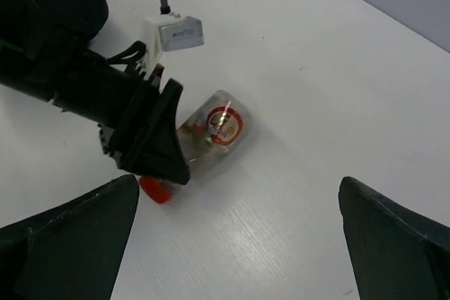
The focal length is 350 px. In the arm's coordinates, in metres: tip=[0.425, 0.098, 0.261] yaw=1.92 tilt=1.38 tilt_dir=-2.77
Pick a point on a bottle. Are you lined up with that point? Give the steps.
Bottle: pixel (216, 128)
Spot straight below the gripper: (280, 273)
Offset right in the picture ~ -0.064 m
Offset up in the picture ~ 0.151 m
Picture right, in the arm's axes = (cos(yaw), sin(yaw)) = (cos(1.92), sin(1.92)) = (-0.342, 0.940)
Picture up, in the arm's axes = (-sin(yaw), cos(yaw)) = (-0.940, -0.342)
Move = offset right * picture right + offset up * picture up = -0.064 * (-0.342, 0.940) + 0.151 * (-0.940, -0.342) = (-0.120, -0.112) m
Target = tip + move = (0.425, 0.098) + (-0.120, -0.112) = (0.305, -0.014) m
Length of the move = sqrt((-0.120)**2 + (-0.112)**2) = 0.164 m
Lined up (within 0.02 m)? 0.164 >= 0.02, so no
